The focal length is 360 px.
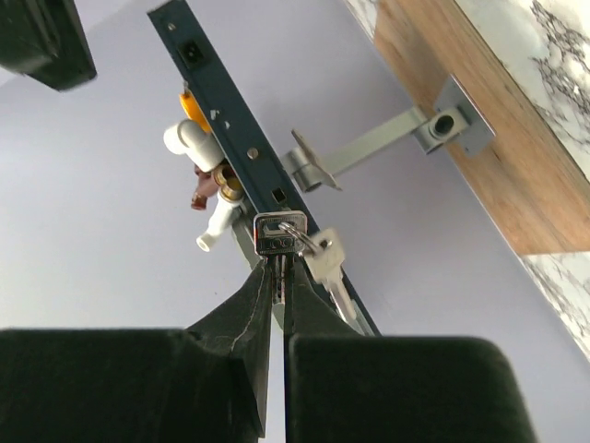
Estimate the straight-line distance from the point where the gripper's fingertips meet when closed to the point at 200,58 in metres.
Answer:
0.31

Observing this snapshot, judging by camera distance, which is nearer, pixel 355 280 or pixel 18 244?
pixel 355 280

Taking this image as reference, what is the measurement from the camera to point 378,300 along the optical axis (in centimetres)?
63.7

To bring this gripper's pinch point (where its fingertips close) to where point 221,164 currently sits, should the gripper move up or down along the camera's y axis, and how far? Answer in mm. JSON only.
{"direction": "up", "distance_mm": 86}

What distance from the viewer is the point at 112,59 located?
750 millimetres

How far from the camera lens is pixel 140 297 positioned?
682mm

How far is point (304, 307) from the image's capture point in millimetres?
94

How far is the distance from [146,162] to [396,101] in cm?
49.9

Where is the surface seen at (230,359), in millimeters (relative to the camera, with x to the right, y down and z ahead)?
(-8, 16, 44)

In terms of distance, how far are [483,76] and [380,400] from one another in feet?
1.57

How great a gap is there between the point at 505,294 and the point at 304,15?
0.65 meters

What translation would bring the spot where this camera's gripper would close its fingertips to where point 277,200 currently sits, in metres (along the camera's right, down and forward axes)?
(-0.013, -0.043, 0.202)

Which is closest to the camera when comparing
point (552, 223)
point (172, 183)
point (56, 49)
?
point (56, 49)

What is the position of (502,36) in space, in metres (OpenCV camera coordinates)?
(0.214, -0.198, 0.373)

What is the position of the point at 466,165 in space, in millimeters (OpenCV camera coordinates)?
(270, -96, 573)

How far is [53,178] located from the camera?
0.73m

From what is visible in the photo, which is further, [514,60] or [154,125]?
[154,125]

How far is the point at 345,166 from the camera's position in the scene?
0.50 meters

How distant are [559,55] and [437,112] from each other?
22.8 centimetres

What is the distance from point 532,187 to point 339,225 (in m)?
0.31

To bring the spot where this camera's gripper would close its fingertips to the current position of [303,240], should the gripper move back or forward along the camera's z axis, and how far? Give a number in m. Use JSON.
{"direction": "back", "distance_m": 0.025}

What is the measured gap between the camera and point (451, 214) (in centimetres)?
64.2

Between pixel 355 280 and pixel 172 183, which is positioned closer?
pixel 355 280

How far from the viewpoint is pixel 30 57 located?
0.277 ft

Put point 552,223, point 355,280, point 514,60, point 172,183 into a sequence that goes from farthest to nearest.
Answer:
point 172,183 > point 355,280 > point 552,223 > point 514,60

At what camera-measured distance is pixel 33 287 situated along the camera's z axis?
70.6 centimetres

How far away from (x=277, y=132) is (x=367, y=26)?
0.25m
